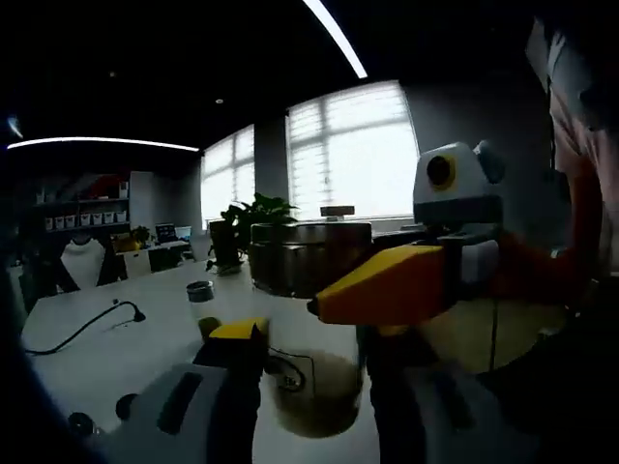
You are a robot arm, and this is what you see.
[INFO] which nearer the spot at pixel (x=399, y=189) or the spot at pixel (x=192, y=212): spot at pixel (x=399, y=189)
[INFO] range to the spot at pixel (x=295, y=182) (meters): 2.7
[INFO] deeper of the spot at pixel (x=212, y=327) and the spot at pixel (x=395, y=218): spot at pixel (x=395, y=218)
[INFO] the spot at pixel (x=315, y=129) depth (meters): 2.5
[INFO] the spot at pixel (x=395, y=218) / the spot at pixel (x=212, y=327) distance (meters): 2.2
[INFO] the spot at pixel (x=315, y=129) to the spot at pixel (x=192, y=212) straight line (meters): 3.3
